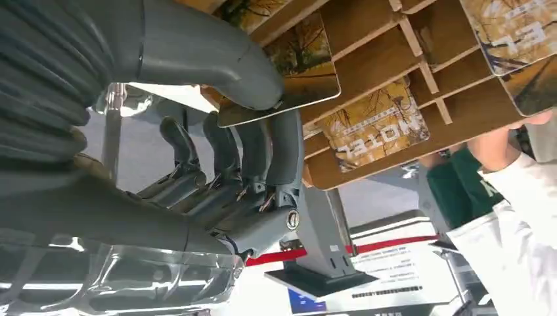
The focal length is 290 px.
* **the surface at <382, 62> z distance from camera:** 149 millimeters
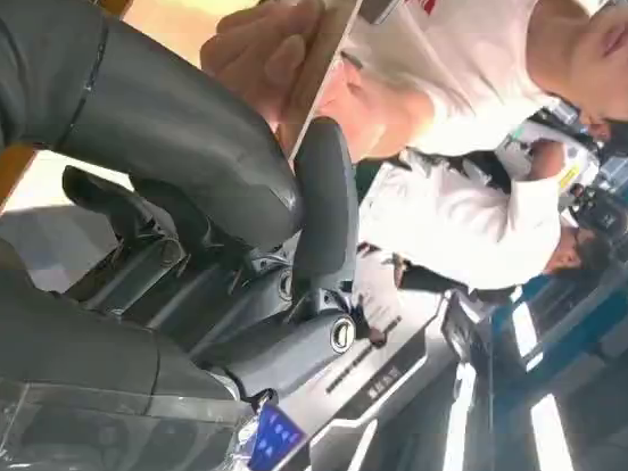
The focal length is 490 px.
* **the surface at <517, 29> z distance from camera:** 739 millimeters
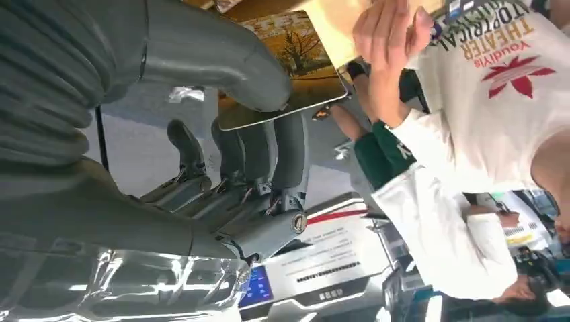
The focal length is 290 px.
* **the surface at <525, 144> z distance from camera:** 595 millimeters
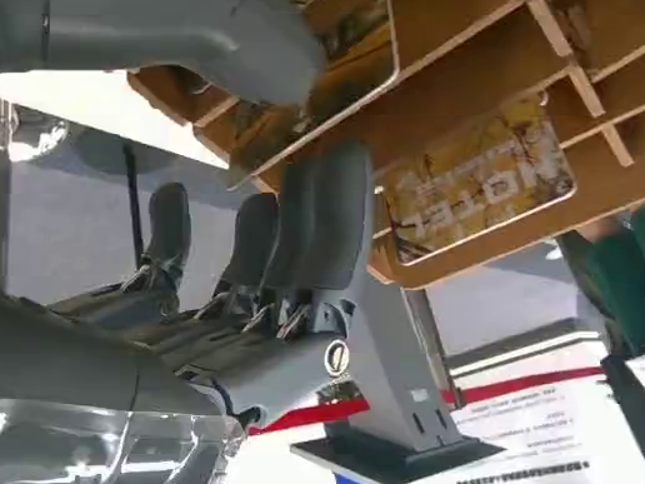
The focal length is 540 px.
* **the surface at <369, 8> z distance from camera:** 131 millimeters
